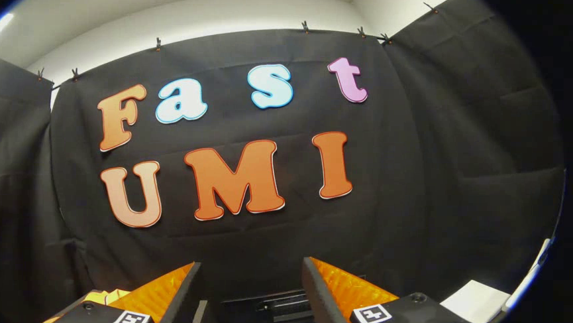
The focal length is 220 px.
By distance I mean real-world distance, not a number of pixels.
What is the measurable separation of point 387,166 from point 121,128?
1.298 metres

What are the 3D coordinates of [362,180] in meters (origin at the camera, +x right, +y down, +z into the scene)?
(0.360, 0.097, 0.981)

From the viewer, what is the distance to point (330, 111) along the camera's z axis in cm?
97.6

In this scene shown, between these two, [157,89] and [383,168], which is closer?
[157,89]

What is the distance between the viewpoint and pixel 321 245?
916 mm

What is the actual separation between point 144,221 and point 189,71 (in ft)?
2.726

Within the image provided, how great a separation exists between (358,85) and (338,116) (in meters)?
0.258

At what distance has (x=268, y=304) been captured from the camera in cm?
43.5

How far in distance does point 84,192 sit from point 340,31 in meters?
1.755

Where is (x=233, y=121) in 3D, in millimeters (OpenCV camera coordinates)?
(-219, -199, 886)

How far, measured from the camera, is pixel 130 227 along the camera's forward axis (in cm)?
74.9

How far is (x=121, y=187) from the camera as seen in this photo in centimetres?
75.2

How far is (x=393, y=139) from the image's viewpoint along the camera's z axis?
103.3cm

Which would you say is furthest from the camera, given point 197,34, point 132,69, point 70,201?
point 197,34

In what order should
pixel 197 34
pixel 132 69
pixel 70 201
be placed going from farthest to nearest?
pixel 197 34 → pixel 132 69 → pixel 70 201

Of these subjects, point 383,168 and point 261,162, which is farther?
point 383,168

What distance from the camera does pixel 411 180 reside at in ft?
3.403

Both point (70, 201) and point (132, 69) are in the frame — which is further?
point (132, 69)

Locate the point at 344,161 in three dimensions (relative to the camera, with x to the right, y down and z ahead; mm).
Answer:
(267, -3, 968)

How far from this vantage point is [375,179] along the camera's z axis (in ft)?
3.271

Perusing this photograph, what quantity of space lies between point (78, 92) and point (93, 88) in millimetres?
127

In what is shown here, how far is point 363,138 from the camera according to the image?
0.998 meters

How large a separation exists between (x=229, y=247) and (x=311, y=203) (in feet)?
1.358
